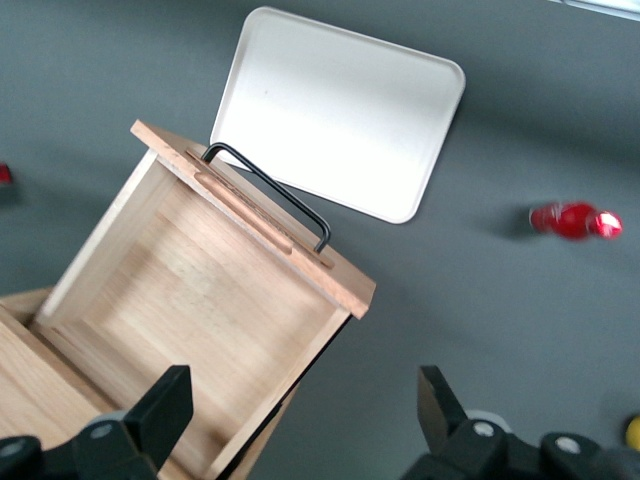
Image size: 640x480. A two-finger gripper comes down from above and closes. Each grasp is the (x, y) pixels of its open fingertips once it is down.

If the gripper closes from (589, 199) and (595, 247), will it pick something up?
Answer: Yes

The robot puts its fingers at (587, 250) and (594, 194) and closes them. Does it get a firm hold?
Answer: Yes

